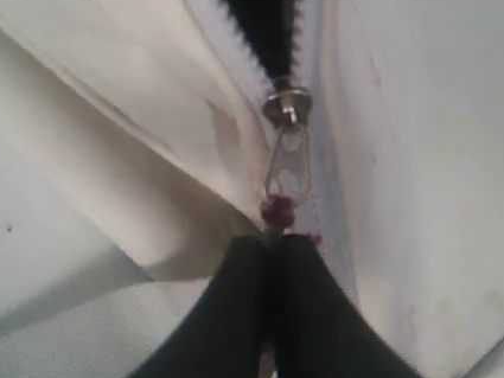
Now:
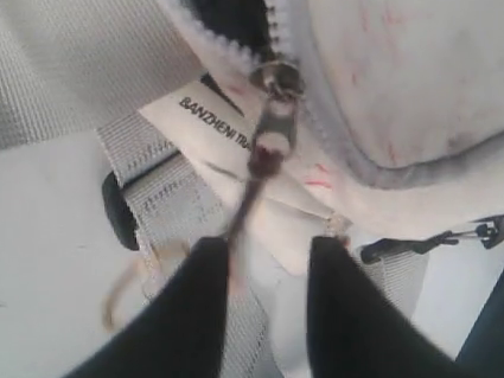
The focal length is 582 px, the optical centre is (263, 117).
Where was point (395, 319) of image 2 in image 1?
on the gripper
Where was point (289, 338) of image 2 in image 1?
out of view
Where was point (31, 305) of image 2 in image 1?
out of view
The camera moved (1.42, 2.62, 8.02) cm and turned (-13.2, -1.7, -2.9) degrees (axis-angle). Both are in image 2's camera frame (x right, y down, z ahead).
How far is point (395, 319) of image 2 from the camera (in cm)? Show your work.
Match in image 1: it moves with the camera, so can't triangulate
Depth by eye ~ 9.2 cm
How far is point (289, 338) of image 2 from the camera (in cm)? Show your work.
Match in image 1: out of view, so can't triangulate
Depth by eye ~ 25.4 cm
